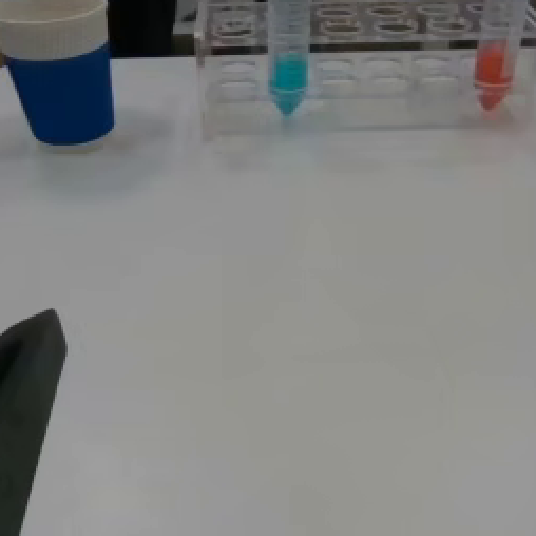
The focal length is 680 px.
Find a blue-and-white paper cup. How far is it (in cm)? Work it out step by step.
Pixel: (47, 24)
Endpoints: (8, 70), (107, 63)
Span in pixels = √((107 - 8)² + (70 - 63)²) = 99 px
Actual span ≈ 6.3 cm
Depth = focal length · actual span / span in pixels = 680 · 6.3 / 99 = 43.3 cm
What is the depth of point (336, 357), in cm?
32.9
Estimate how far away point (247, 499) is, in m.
0.271
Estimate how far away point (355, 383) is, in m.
0.316
